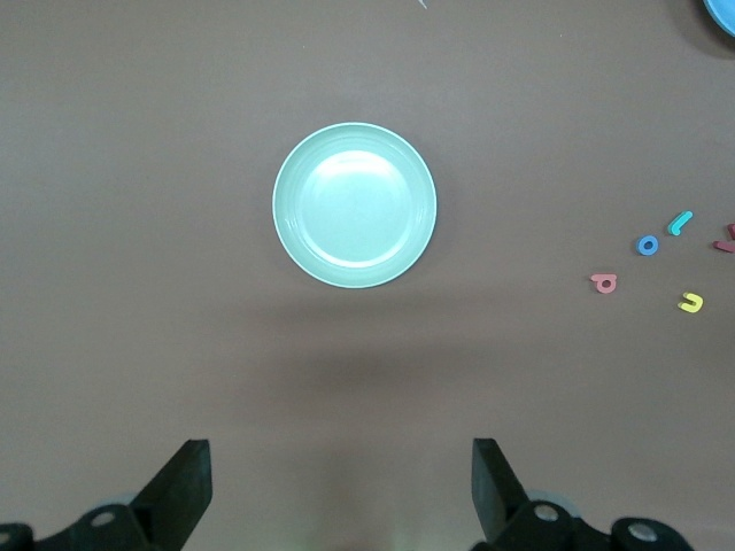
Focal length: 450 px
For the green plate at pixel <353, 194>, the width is 19.5 centimetres.
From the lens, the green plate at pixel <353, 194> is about 55.1 centimetres away.
